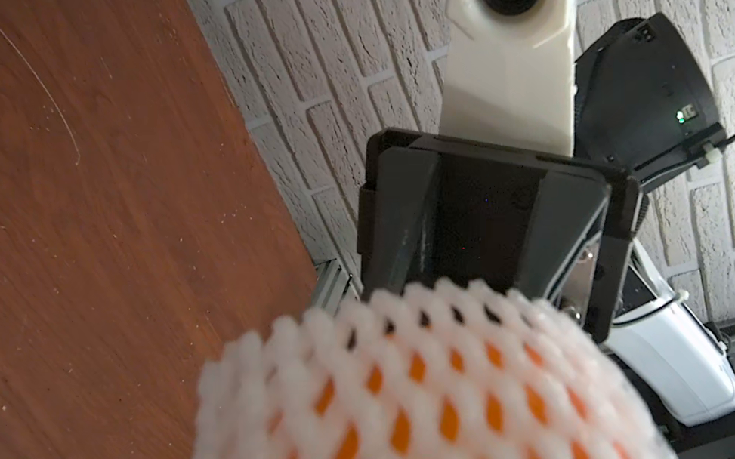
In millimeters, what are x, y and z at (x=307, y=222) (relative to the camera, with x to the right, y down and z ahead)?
(-79, -13, 763)

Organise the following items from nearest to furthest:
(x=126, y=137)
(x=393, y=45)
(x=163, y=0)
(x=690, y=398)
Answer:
(x=690, y=398)
(x=126, y=137)
(x=163, y=0)
(x=393, y=45)

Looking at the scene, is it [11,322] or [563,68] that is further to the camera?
[11,322]

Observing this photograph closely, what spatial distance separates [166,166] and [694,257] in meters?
0.664

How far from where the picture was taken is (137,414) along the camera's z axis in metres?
0.417

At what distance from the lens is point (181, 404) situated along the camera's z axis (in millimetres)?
457

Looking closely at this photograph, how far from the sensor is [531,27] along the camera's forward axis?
0.511ft

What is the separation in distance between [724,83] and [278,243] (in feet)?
1.877

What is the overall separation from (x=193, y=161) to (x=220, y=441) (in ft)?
1.644

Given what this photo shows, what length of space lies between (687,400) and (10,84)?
0.546 metres

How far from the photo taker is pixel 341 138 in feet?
2.263

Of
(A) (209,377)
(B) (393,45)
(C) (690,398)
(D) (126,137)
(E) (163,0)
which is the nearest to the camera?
(A) (209,377)

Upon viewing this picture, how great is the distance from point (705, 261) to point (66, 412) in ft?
2.379

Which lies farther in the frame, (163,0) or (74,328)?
(163,0)

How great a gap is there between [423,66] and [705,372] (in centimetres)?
43.2

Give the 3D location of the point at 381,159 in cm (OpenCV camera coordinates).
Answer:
(0.6, -2.2, 16.9)

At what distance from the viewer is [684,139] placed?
234 millimetres

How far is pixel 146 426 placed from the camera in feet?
1.388

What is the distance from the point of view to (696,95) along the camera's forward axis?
22.3 cm

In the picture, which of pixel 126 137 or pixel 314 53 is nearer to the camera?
pixel 126 137

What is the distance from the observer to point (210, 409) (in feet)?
0.248

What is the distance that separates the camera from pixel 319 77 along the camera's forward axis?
0.655m

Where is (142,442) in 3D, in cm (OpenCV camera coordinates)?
(-15.8, 14.3, 41.7)
